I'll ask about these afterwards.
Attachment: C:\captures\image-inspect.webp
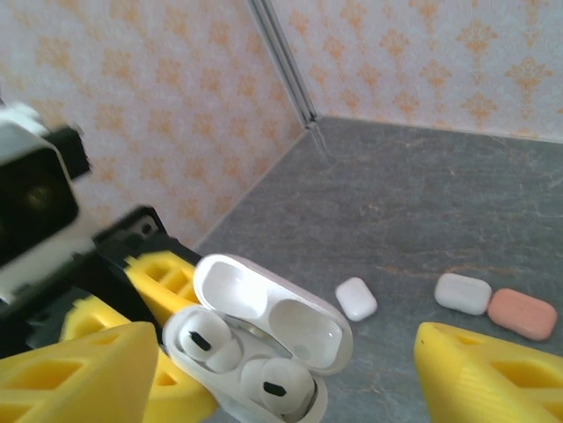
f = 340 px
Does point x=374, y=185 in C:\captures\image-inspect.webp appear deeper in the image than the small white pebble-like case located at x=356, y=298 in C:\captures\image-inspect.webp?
Yep.
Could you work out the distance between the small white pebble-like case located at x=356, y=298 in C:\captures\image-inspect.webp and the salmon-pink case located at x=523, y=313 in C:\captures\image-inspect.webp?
Estimated: 189 mm.
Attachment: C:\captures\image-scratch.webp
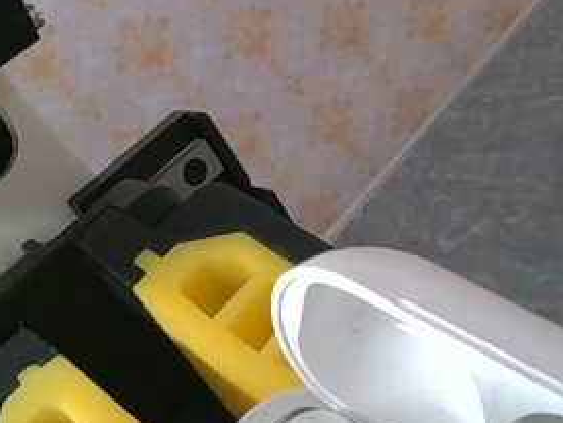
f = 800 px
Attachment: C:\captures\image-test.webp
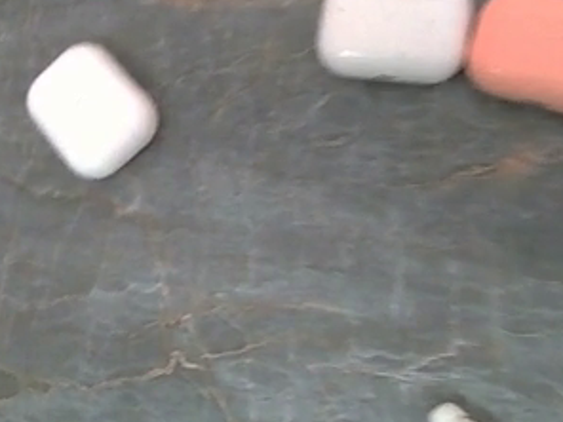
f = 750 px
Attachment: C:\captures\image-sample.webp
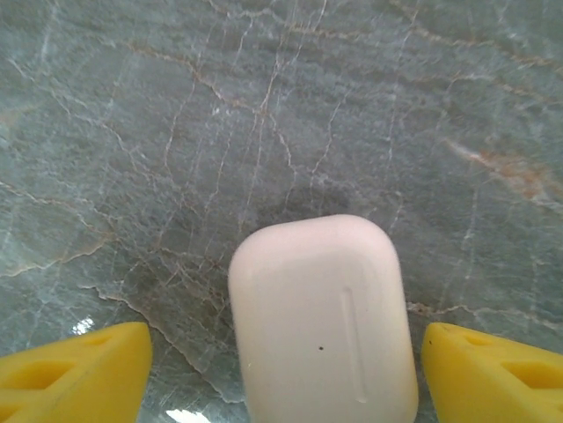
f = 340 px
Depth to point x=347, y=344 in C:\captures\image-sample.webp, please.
82 mm or so.
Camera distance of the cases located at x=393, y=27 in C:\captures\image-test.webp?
I'd say 293 mm.
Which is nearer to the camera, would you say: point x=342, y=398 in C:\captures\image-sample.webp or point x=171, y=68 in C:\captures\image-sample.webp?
I'd say point x=342, y=398 in C:\captures\image-sample.webp.
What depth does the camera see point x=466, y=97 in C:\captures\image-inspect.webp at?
It's about 600 mm away.
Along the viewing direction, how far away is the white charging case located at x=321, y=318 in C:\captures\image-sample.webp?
83 mm.
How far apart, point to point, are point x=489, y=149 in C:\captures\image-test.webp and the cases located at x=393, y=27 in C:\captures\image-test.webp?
About 61 mm, straight-line.
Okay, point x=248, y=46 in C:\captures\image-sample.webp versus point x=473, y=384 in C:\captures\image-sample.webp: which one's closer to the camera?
Going with point x=473, y=384 in C:\captures\image-sample.webp.
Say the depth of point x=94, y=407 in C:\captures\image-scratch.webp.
Looks like 120 mm.
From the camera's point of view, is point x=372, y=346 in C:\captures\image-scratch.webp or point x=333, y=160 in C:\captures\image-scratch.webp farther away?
Point x=333, y=160 in C:\captures\image-scratch.webp, by depth.
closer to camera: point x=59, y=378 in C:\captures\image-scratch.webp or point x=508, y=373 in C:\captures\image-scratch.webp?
That would be point x=508, y=373 in C:\captures\image-scratch.webp.
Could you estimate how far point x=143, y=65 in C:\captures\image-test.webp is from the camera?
334 mm from the camera.
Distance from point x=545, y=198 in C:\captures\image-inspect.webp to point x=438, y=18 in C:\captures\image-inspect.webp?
They're about 316 mm apart.
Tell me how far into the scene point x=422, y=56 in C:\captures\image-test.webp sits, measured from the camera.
About 290 mm from the camera.
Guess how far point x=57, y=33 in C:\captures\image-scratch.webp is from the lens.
Point x=57, y=33 in C:\captures\image-scratch.webp sits about 640 mm away.
